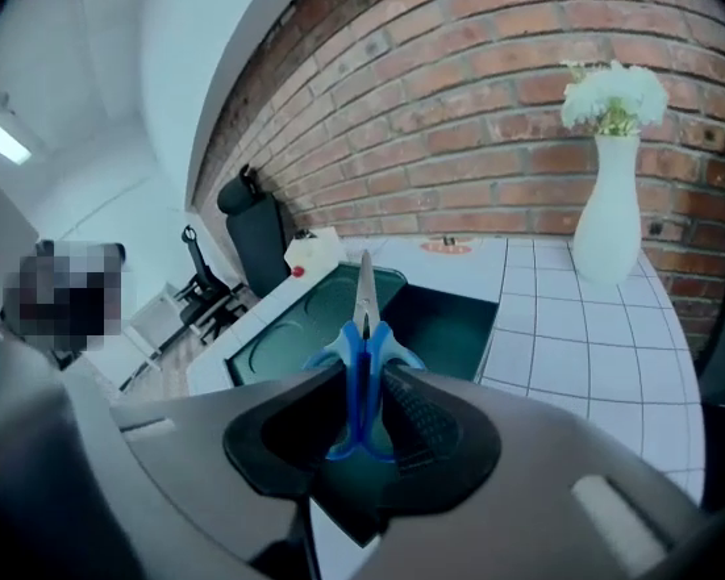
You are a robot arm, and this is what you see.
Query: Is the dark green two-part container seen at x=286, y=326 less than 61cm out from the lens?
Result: Yes
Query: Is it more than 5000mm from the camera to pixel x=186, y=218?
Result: No
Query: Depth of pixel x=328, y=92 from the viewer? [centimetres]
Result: 33.8cm
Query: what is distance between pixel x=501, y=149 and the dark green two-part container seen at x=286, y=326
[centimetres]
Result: 45.6cm
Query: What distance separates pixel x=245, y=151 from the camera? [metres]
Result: 0.677m
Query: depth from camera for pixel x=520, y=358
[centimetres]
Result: 19.1cm
